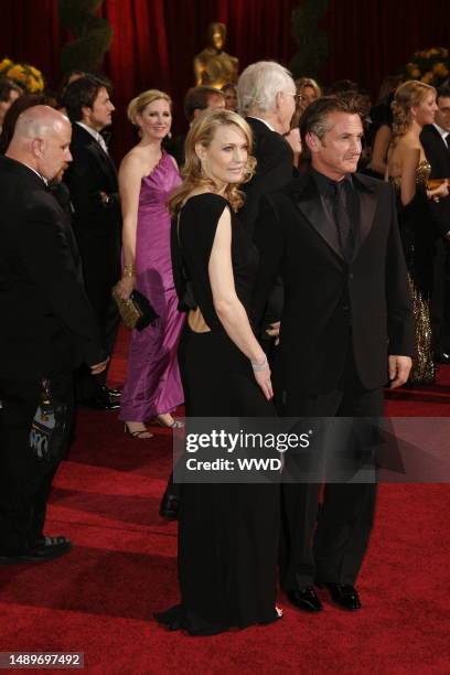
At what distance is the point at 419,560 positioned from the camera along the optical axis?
3.94 metres

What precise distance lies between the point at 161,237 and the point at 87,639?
2.53 m

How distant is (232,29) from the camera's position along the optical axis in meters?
13.7

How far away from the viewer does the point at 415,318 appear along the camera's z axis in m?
6.34

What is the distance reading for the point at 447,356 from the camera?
7309 millimetres

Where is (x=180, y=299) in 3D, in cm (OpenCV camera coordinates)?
(-14, -12, 338)

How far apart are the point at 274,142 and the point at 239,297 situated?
86 cm

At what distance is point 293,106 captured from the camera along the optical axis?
411 centimetres

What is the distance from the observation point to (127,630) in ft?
11.1

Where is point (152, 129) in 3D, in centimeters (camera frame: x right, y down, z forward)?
(-35, -101, 532)

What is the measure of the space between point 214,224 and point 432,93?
3.46 meters

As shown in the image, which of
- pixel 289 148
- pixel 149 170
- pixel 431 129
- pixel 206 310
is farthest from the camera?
pixel 431 129

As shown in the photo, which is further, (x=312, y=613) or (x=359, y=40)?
(x=359, y=40)

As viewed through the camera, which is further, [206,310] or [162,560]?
[162,560]

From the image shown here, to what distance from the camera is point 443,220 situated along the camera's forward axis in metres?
6.53

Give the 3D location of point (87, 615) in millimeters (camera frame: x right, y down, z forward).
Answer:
(-439, 890, 3508)

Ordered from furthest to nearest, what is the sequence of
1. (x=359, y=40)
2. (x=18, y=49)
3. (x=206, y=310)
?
(x=359, y=40)
(x=18, y=49)
(x=206, y=310)

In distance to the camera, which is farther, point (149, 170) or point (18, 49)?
point (18, 49)

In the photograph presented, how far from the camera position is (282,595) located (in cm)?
363

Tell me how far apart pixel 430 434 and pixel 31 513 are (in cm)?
245

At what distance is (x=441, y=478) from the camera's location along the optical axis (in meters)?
4.87

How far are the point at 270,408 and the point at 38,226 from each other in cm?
97

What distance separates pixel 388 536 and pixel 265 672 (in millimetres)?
1199
